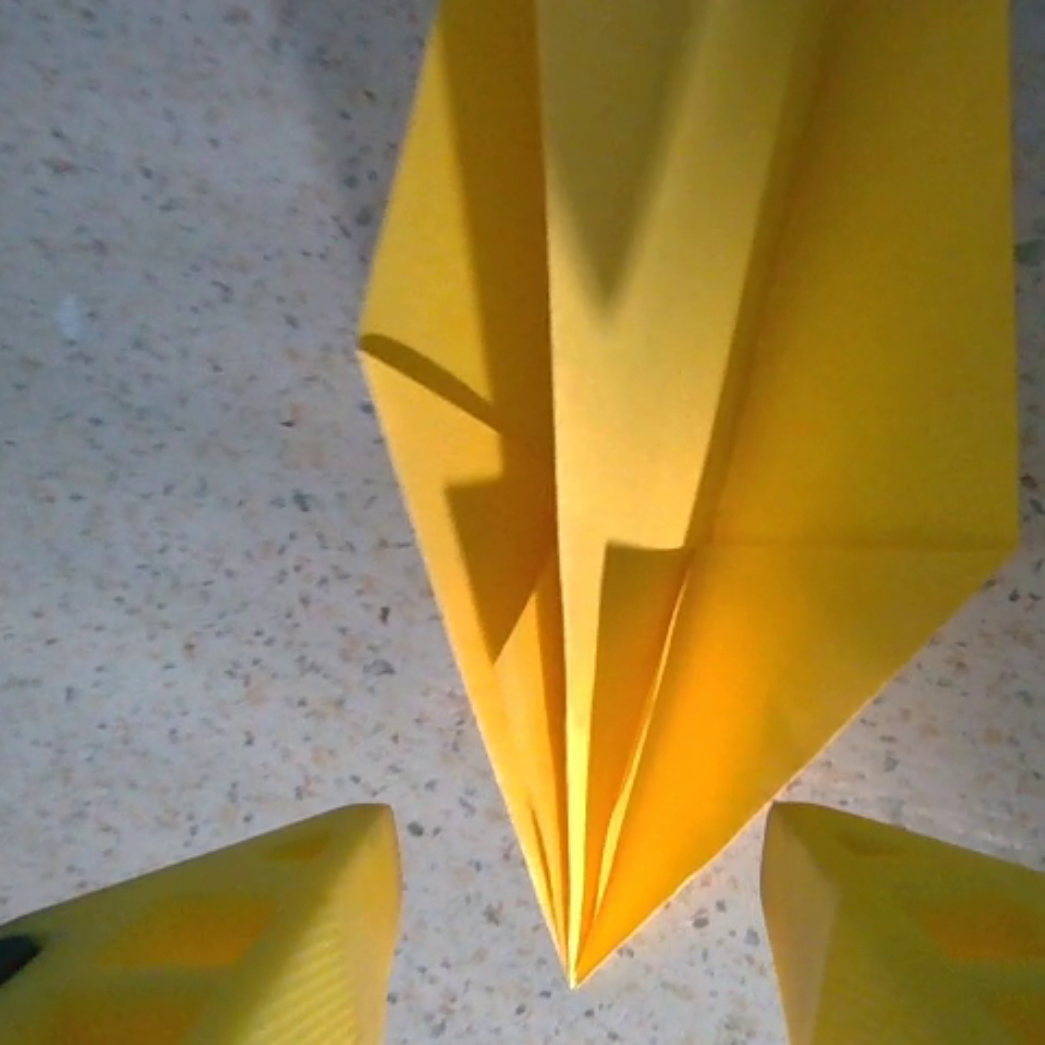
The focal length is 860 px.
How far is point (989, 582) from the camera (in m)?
0.131
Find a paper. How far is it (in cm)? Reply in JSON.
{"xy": [686, 325], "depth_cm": 11.3}
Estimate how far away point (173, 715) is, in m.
0.206
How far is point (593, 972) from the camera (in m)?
0.161
